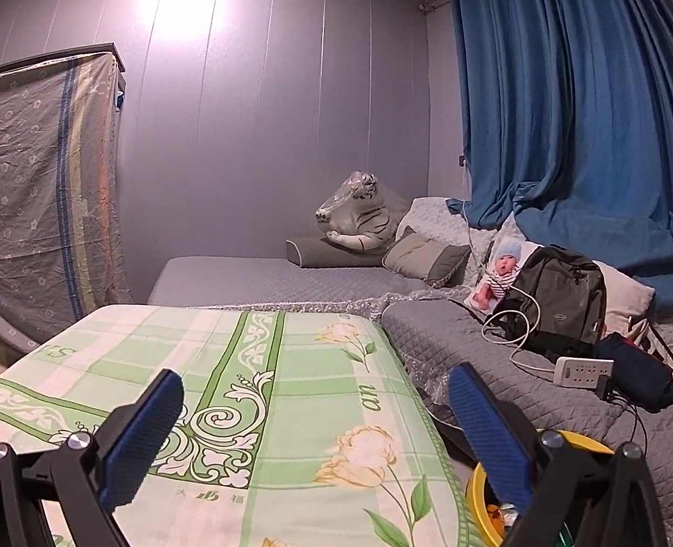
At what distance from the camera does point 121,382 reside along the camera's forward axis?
1.363ft

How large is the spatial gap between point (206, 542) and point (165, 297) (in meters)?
1.157

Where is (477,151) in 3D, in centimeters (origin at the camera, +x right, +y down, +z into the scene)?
(90.0, -76.6, 186.4)

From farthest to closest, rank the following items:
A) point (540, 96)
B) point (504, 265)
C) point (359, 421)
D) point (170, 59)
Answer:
point (170, 59)
point (540, 96)
point (504, 265)
point (359, 421)

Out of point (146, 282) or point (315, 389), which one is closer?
point (315, 389)

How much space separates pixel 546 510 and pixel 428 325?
113.8 centimetres

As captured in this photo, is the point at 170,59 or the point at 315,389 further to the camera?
the point at 170,59

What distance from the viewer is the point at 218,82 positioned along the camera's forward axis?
1.758m

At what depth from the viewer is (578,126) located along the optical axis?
48.71 inches

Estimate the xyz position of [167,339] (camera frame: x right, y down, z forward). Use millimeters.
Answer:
(-331, 129, 583)

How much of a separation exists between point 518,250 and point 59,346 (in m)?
1.600

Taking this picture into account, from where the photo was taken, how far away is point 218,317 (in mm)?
708

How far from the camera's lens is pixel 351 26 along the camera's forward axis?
2.014 meters

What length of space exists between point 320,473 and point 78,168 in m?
1.580

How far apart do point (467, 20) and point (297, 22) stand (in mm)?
1215

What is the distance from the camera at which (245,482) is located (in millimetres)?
276

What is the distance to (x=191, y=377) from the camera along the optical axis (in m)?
0.468

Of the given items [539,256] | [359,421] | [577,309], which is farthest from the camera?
[539,256]

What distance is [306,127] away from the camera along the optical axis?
2067 millimetres

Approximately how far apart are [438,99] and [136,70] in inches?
87.79

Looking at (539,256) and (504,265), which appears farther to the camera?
(504,265)

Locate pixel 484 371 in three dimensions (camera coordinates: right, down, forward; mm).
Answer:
(426, 277, 852)

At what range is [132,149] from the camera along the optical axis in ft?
5.370
